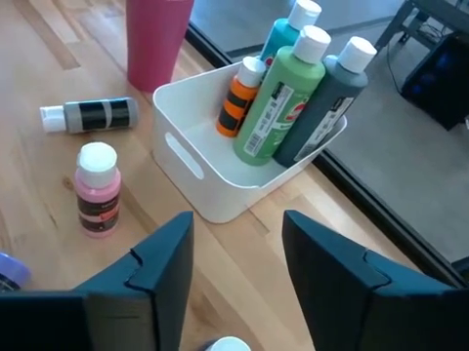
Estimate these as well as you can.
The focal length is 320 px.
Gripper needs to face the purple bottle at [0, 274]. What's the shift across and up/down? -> Left 16.2 cm, down 9.0 cm.
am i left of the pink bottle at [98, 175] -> No.
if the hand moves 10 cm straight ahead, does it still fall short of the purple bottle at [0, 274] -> No.
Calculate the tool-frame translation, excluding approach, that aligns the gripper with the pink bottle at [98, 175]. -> Left 9.1 cm, down 2.4 cm.
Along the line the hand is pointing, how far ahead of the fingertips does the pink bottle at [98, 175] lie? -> 10.9 cm.
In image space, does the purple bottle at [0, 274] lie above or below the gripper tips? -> Below.
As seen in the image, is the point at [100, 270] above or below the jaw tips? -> Below.
